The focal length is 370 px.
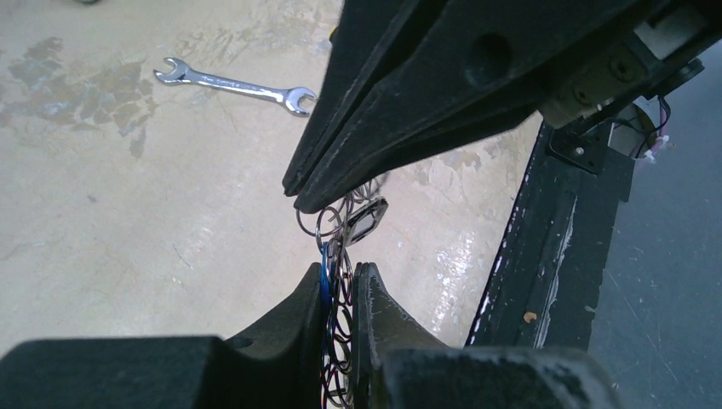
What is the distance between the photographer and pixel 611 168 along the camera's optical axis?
0.443 meters

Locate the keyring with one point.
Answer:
[339,341]

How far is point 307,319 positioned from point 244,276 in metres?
0.266

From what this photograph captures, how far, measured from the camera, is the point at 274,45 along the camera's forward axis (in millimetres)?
430

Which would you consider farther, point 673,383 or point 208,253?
point 673,383

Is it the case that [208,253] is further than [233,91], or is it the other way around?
[233,91]

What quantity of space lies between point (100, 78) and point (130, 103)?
44 mm

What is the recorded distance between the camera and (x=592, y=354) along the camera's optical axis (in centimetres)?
35.5

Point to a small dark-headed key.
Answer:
[366, 220]

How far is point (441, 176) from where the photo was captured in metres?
0.405

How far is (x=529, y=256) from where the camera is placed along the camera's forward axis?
0.384 meters

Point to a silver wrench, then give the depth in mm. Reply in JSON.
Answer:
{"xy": [234, 83], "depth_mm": 398}

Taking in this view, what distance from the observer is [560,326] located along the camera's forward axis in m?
0.360

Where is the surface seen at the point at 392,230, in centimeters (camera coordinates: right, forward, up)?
(2.6, 37.3, -2.3)

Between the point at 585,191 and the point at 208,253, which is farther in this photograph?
the point at 585,191

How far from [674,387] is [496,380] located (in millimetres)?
467

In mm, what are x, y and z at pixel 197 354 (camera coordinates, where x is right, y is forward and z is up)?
(-15, 32, -13)

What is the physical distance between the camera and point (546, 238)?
0.395m

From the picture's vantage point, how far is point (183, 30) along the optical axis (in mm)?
416

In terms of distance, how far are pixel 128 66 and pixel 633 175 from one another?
0.595 meters
